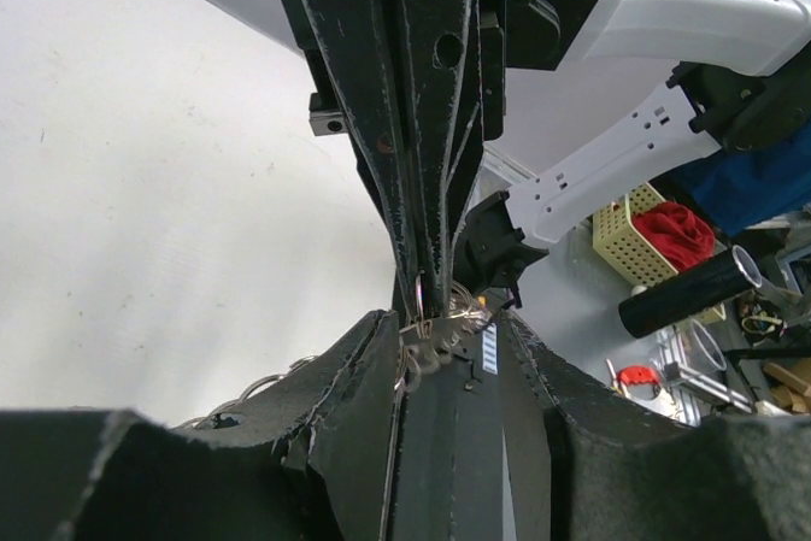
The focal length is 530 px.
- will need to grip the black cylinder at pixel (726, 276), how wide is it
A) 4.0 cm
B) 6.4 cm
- B)
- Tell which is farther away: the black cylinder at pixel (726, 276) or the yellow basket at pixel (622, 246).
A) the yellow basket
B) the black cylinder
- A)
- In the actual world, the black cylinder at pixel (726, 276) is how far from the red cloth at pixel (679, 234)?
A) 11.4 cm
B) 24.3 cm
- B)
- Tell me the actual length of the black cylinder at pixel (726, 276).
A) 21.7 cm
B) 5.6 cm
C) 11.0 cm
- A)
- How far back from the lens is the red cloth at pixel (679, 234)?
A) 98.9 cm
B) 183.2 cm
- A)
